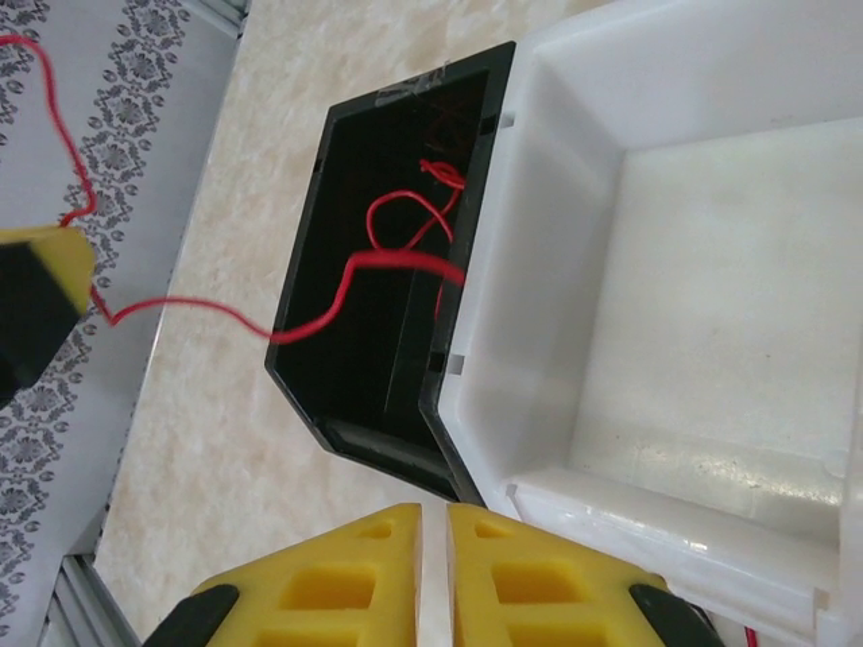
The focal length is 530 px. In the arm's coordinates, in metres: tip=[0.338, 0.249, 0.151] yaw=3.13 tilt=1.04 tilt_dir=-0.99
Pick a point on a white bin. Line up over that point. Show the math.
White bin: pixel (701, 270)
Spot straight below the gripper: (651, 523)
Error right in the image: about 0.018 m
Error up in the image: about 0.093 m
Image right, in the arm's axes = (cos(yaw), sin(yaw)) = (cos(3.13), sin(3.13)) = (-1.000, 0.012)
Image up, in the arm's axes = (-sin(yaw), cos(yaw)) = (-0.012, -1.000)
Move = error right * image right + error up * image up = 0.018 * (-1.000, 0.012) + 0.093 * (-0.012, -1.000) = (-0.019, -0.093) m
Target = tip + move = (0.338, 0.249) + (-0.019, -0.093) = (0.319, 0.156) m
Distance to move = sqrt((-0.019)^2 + (-0.093)^2) = 0.095 m
Lined up already (within 0.02 m)? 0.095 >= 0.02, so no
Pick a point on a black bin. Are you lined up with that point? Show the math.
Black bin: pixel (358, 411)
Spot straight below the gripper: (651, 523)
Error right in the image: about -0.161 m
Error up in the image: about 0.059 m
Image right, in the arm's axes = (cos(yaw), sin(yaw)) = (cos(3.13), sin(3.13)) = (-1.000, 0.012)
Image up, in the arm's axes = (-sin(yaw), cos(yaw)) = (-0.012, -1.000)
Move = error right * image right + error up * image up = -0.161 * (-1.000, 0.012) + 0.059 * (-0.012, -1.000) = (0.160, -0.061) m
Target = tip + move = (0.338, 0.249) + (0.160, -0.061) = (0.498, 0.188) m
Distance to move = sqrt(0.160^2 + (-0.061)^2) = 0.171 m
Lined up (within 0.02 m)? 0.171 >= 0.02, so no
